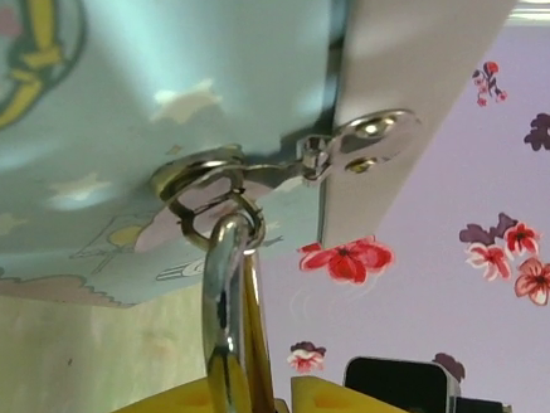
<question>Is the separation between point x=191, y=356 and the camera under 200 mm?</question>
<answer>No.</answer>
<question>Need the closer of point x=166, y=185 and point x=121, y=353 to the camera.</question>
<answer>Point x=166, y=185.</answer>
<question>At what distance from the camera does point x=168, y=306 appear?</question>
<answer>Around 338 mm.</answer>
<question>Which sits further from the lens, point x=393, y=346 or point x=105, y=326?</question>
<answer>Point x=393, y=346.</answer>
